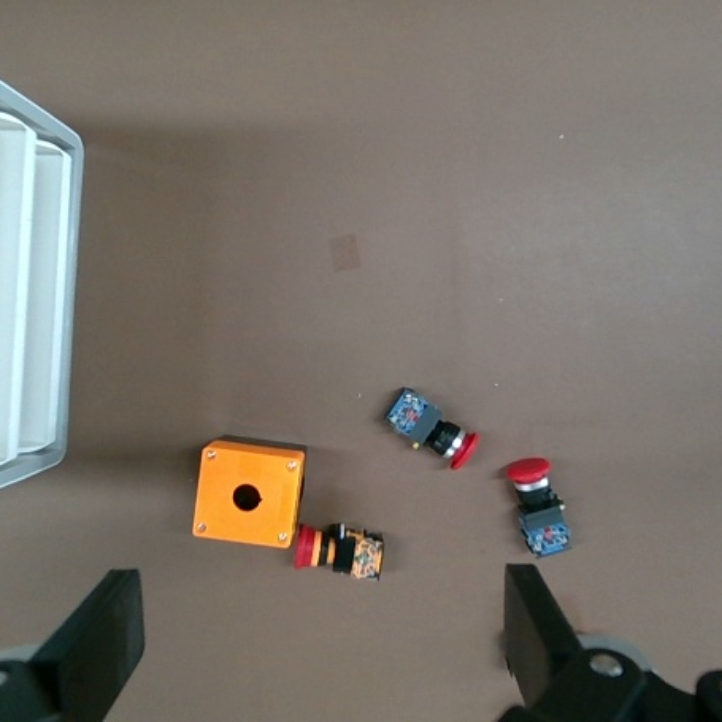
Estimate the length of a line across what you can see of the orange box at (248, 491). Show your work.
Physical span ≈ 8.0 cm
Endpoints: (198, 484), (299, 498)
Span in the image = √((299 − 198)² + (498 − 484)²) = 102 px
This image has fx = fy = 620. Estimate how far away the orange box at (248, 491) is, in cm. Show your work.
Distance from the camera = focal length × physical span ÷ span in the image = 620 × 8.0 ÷ 102 = 48.6 cm
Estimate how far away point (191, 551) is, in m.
0.54
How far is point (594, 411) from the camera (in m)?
0.54
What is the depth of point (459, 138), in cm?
53.4
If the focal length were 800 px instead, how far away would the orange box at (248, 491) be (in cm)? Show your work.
Distance from the camera = focal length × physical span ÷ span in the image = 800 × 8.0 ÷ 102 = 62.7 cm
